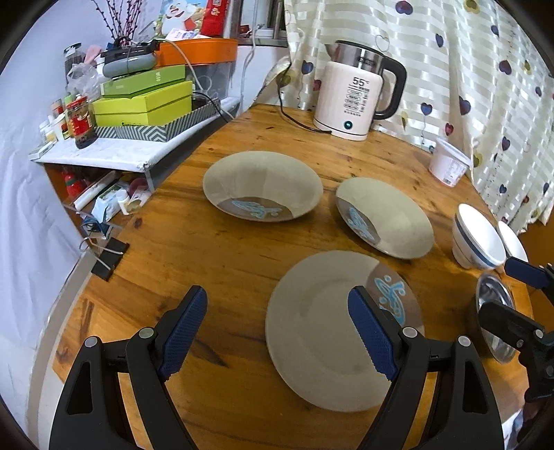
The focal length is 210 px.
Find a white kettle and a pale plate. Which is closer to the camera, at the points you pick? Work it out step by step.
White kettle: pixel (353, 80), depth ≈ 34.5 cm
Pale plate: pixel (260, 186), depth ≈ 26.8 cm
Compare the depths: 26.8 < 34.5
Closer: pale plate
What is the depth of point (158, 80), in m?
0.31
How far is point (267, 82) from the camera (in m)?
0.48
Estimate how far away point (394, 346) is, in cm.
6.3
